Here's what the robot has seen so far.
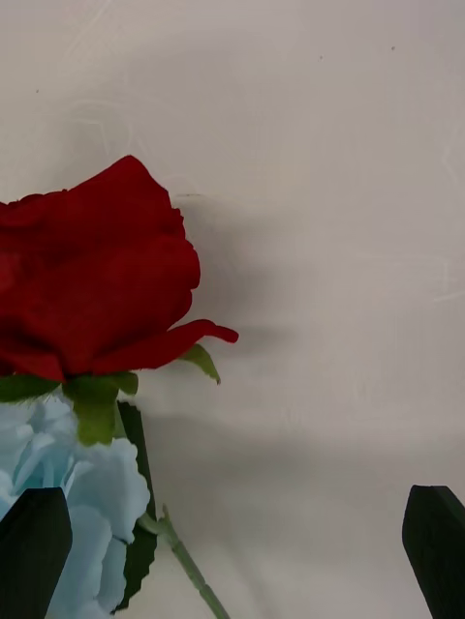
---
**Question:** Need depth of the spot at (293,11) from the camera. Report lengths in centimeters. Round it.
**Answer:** 11 cm

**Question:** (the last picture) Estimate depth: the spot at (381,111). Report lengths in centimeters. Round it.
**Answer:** 12 cm

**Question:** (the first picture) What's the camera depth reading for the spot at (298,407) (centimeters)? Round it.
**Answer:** 16 cm

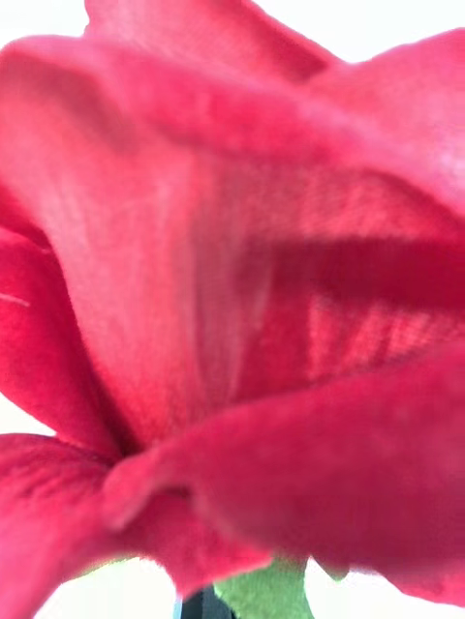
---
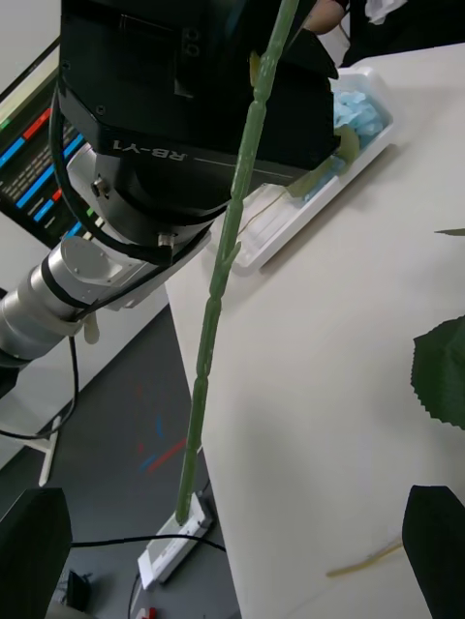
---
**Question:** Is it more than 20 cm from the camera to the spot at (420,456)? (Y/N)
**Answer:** Y

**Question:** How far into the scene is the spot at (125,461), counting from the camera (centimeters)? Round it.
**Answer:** 204 cm

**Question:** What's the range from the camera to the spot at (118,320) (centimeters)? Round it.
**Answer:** 271 cm

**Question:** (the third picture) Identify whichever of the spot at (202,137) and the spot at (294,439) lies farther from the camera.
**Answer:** The spot at (294,439)

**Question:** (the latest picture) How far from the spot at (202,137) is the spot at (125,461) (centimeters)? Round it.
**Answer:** 215 cm

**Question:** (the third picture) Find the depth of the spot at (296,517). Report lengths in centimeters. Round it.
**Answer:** 37 cm

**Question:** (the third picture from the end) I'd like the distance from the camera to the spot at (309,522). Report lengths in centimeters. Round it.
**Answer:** 17 cm

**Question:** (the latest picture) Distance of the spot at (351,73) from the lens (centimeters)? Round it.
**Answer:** 59 cm

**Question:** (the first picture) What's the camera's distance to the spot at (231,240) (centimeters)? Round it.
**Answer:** 14 cm

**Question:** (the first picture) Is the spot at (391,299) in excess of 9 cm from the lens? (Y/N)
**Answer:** Y

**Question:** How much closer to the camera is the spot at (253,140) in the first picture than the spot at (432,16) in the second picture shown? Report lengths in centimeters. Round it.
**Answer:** 19 cm

